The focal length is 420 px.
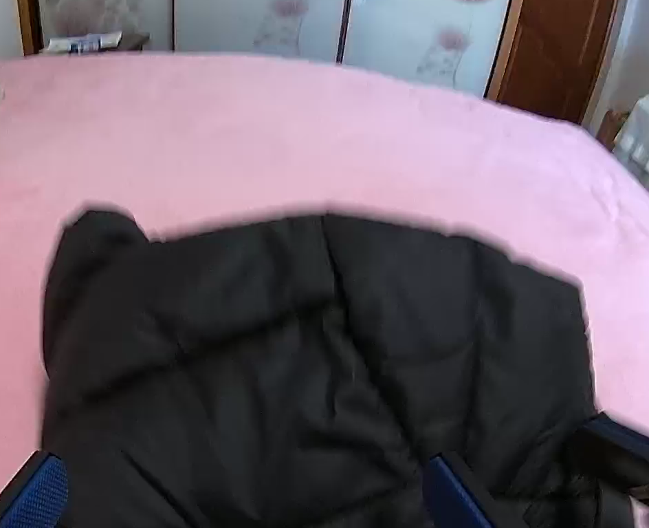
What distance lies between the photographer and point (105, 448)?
17.1 cm

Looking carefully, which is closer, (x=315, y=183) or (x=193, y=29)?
(x=315, y=183)

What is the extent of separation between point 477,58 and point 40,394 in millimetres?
2333

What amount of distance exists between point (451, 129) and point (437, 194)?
38.2 cm

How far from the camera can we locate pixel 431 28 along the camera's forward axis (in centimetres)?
185.6

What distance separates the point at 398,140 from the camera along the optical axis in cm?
81.2

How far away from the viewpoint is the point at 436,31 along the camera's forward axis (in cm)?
186.7

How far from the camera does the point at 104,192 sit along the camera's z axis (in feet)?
1.636

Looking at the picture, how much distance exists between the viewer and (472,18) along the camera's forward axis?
182.1cm

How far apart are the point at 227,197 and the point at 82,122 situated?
0.373m

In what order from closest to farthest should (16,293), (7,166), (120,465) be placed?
1. (120,465)
2. (16,293)
3. (7,166)

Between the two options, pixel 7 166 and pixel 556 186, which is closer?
pixel 7 166

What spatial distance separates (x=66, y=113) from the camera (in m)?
0.681

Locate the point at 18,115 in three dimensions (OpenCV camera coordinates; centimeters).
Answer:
(-59.1, -33.5, 66.3)

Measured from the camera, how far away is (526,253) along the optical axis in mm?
605

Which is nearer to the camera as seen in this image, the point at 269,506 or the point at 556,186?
the point at 269,506

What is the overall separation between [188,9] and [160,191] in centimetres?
160.8

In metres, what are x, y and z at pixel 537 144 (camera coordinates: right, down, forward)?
(0.609, -0.353, 1.063)

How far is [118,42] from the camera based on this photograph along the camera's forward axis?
136.8 centimetres

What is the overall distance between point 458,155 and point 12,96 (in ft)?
3.275

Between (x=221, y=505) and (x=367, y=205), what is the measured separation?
0.470 meters

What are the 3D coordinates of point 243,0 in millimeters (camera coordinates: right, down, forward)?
(-295, -1230, 1665)

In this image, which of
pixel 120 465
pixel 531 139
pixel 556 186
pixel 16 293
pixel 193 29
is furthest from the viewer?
pixel 193 29
